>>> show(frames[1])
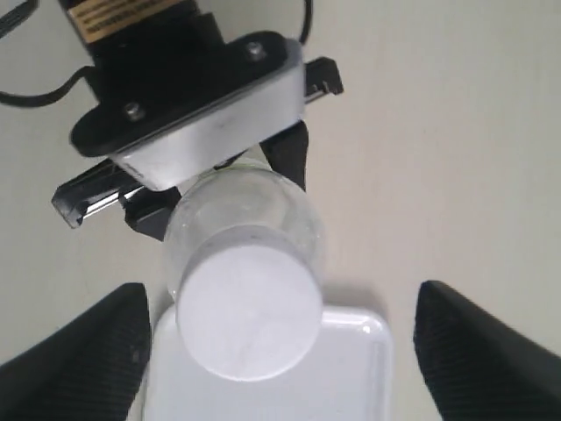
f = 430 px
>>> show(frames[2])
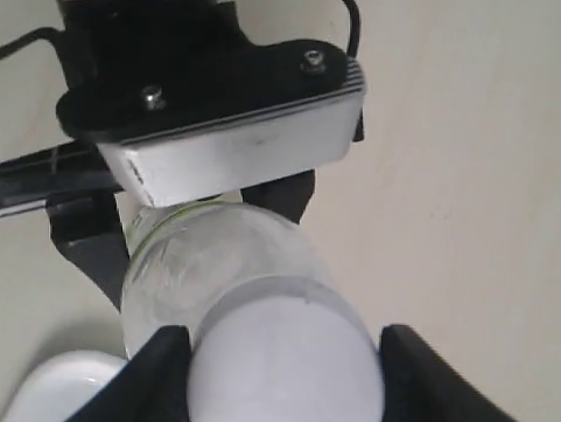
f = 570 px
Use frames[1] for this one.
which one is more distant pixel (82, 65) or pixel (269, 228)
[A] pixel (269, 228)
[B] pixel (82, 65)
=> [B] pixel (82, 65)
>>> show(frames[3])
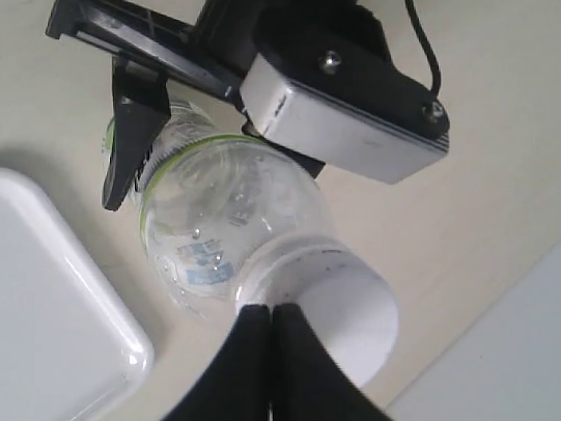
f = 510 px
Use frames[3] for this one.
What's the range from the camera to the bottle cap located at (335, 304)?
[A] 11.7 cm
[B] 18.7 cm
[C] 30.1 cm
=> [A] 11.7 cm
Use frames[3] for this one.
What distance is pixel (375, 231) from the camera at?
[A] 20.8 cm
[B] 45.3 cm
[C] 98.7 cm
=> [B] 45.3 cm
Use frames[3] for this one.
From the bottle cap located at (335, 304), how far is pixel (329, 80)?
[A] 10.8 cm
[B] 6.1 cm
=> [B] 6.1 cm
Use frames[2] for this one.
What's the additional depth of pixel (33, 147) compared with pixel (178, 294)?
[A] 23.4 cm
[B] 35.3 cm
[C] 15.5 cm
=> [C] 15.5 cm
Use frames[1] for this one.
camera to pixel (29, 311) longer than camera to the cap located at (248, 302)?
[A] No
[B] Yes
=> [B] Yes
